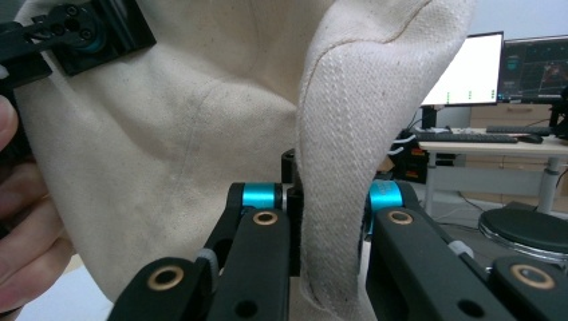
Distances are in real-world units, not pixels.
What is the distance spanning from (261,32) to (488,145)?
59.05 inches

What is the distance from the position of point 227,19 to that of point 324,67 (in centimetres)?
8.5

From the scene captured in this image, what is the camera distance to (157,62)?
13.4 cm

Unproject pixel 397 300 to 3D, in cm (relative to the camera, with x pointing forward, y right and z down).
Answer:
(6.5, 2.5, 3.2)

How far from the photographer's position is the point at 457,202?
2316 millimetres

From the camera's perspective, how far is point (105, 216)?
0.14 metres

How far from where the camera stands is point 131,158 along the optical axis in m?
0.14

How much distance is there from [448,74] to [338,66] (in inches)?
70.12

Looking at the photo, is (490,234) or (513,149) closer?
(490,234)

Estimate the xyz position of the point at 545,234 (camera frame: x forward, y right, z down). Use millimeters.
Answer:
(958, 867, 248)

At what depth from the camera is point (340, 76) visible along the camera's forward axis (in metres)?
0.07

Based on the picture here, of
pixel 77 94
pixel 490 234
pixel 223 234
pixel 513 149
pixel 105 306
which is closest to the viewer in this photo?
pixel 223 234

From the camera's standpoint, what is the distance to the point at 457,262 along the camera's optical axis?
2.24 inches

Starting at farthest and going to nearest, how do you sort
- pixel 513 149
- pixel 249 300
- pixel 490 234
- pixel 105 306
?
pixel 513 149 → pixel 490 234 → pixel 105 306 → pixel 249 300

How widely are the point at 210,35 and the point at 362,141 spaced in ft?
0.33

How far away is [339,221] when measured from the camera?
7.4 centimetres

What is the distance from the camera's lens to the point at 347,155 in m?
0.07

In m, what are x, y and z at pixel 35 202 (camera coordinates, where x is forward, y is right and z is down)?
(0.144, -0.124, 0.021)

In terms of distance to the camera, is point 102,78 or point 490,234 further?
point 490,234

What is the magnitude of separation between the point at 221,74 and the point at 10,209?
113 millimetres

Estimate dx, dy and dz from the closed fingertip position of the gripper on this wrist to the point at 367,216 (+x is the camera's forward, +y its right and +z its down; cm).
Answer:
(-2.8, 1.5, 1.0)

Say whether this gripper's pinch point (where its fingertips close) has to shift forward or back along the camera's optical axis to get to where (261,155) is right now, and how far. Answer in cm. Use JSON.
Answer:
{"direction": "forward", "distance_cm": 3.2}

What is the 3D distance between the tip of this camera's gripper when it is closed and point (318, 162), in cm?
4.0

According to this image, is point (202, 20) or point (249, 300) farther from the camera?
point (202, 20)

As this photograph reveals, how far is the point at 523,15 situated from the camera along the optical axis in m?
2.33

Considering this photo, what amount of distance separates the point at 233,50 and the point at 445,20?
0.317 feet

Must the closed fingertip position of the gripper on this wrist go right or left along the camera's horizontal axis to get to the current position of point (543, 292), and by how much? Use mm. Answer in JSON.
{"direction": "right", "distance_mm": 36}
